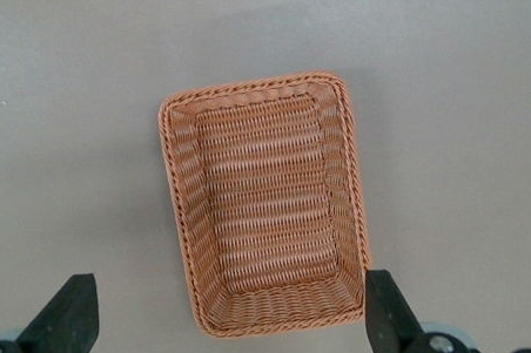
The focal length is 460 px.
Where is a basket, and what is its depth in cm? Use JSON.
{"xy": [261, 153], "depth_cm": 63.1}
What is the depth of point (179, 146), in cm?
60.4
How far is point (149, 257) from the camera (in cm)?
66.1
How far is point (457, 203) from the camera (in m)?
0.633
